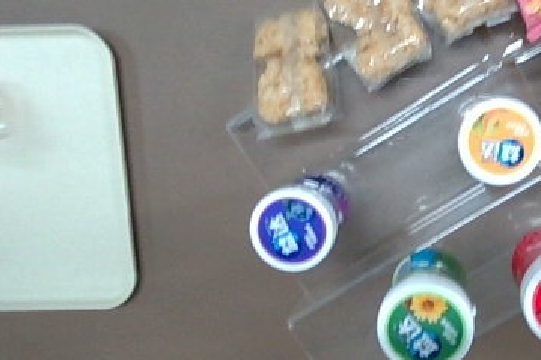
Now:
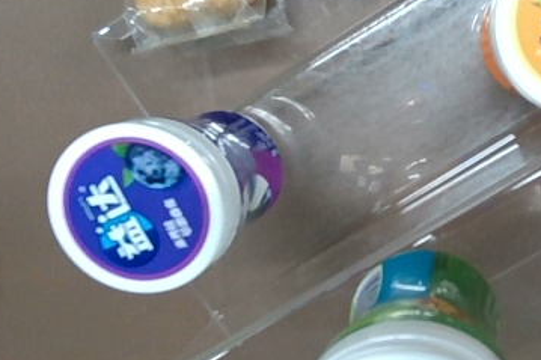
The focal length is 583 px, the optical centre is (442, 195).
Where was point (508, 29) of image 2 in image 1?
[464, 145]
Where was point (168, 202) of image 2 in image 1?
[307, 227]
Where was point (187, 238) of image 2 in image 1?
[315, 244]
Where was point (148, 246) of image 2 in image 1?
[296, 248]
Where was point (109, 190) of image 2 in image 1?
[279, 222]
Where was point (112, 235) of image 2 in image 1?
[279, 243]
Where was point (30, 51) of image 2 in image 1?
[181, 133]
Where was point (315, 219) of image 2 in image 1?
[358, 236]
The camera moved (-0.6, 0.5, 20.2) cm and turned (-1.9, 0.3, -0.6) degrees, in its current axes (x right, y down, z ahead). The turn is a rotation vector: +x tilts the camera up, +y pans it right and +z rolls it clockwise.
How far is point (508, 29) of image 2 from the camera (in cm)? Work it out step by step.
In image 1: (464, 145)
Lens distortion: small
With the camera's turn undone = (464, 145) rotated by (1.9, -0.3, 0.6) degrees = (462, 126)
Shift in y = 126 - 29 = 97 px
Pixels from centre = 126 - 195 = -69 px
Depth = (focal length × move down - pixels from centre × move ahead) / shift = (583 × 0.5 - (-69) × 20.2) / 97 = (291.5 - (-1393.8)) / 97 = 1685.3 / 97 = 17.4 cm
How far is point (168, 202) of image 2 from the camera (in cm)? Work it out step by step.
In image 1: (307, 227)
Lens distortion: small
With the camera's turn undone = (307, 227) rotated by (1.9, -0.3, 0.6) degrees = (304, 206)
Shift in x = 304 - 168 = 136 px
Pixels from centre = 304 - 442 = -138 px
Depth = (focal length × move right - pixels from centre × move ahead) / shift = (583 × (-0.6) - (-138) × 20.2) / 136 = (-349.8 - (-2787.6)) / 136 = 2437.8 / 136 = 17.9 cm
